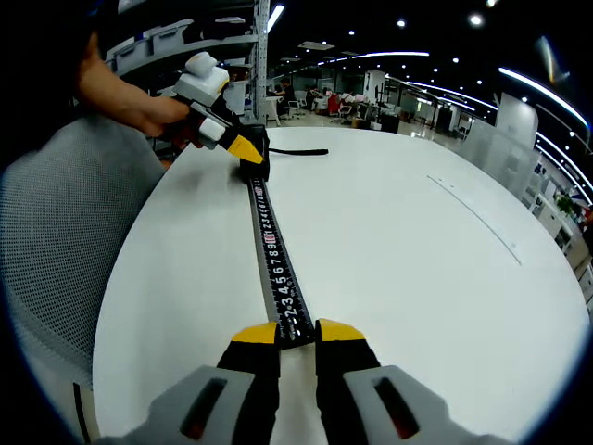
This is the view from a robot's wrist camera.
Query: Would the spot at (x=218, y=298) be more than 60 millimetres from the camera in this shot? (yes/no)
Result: yes
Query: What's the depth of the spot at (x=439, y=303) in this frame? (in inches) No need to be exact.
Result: 6 inches
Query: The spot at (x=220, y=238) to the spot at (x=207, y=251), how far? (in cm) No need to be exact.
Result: 2 centimetres
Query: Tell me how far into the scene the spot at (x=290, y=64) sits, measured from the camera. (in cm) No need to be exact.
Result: 460 centimetres
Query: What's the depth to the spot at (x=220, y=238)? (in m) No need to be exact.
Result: 0.20 metres
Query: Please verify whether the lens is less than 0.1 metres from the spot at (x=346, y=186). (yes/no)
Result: no
